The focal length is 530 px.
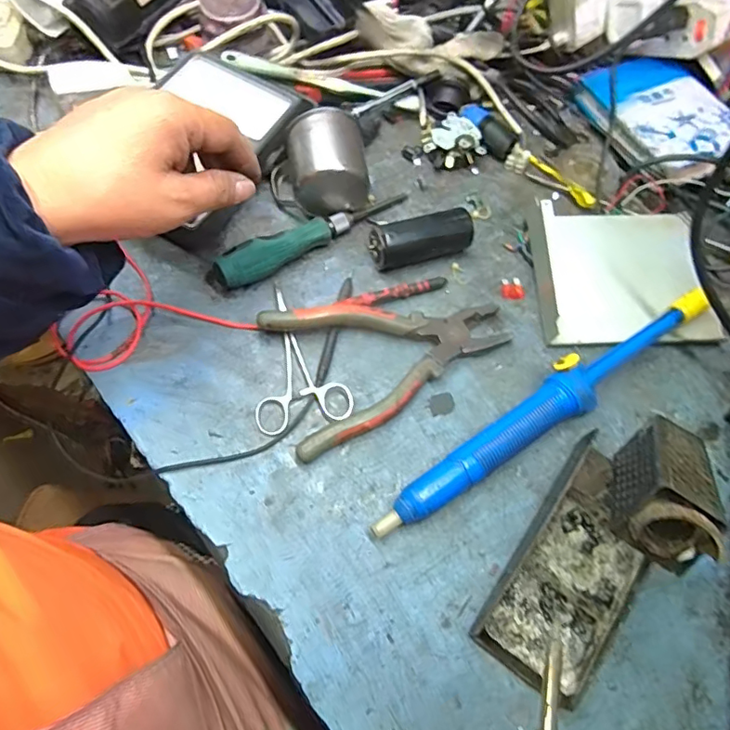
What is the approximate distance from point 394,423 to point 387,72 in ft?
1.218

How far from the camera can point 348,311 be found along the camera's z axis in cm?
40.9

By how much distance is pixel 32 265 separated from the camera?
0.892 ft

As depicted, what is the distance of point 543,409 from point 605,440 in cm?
6.4

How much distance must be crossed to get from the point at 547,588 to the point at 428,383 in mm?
163

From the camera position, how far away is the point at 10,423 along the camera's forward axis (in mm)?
1175

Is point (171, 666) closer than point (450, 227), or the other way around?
point (171, 666)

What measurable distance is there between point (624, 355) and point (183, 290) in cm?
35.2

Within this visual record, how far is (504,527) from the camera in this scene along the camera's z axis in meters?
0.368

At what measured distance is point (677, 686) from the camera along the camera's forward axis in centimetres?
33.2

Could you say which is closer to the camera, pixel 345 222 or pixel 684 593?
pixel 684 593

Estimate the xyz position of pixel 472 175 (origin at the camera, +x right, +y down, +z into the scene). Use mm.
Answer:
(103, -182, 507)

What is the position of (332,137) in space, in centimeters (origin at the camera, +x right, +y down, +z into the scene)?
(-2.6, -18.3, 42.7)

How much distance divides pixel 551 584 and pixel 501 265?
0.261 meters

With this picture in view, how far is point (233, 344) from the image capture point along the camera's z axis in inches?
16.13

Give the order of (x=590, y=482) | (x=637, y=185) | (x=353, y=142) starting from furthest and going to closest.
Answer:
(x=637, y=185), (x=353, y=142), (x=590, y=482)

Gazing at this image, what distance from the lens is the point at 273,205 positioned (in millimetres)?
471

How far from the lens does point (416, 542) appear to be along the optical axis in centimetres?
35.9

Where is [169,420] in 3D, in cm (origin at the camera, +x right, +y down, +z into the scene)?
(-14.1, 4.0, 38.1)

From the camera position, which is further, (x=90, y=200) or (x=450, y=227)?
(x=450, y=227)

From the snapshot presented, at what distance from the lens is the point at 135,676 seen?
229mm

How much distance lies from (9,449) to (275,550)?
1.125 m

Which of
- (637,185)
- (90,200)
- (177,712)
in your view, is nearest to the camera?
(177,712)
